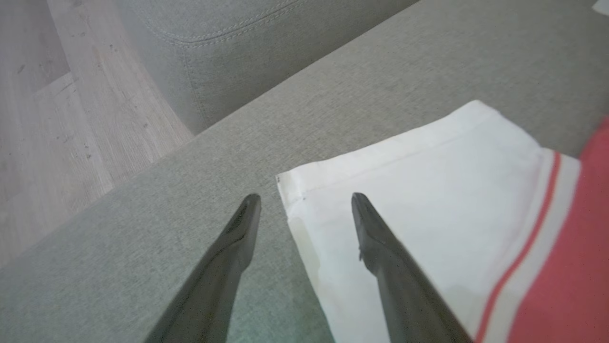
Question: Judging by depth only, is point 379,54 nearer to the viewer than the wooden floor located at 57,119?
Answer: yes

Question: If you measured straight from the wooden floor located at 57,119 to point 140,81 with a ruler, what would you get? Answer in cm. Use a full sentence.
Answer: The wooden floor located at 57,119 and point 140,81 are 25.5 cm apart.

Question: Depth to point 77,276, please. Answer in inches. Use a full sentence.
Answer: Relative to the camera, point 77,276 sits at a depth of 5.4 in.

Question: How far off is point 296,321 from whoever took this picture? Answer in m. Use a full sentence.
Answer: The distance from the camera to point 296,321 is 0.117 m.

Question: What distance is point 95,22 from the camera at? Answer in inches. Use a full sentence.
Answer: In this image, the depth of point 95,22 is roughly 29.0 in.

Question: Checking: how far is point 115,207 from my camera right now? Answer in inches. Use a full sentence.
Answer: In camera coordinates, point 115,207 has a depth of 6.1 in.

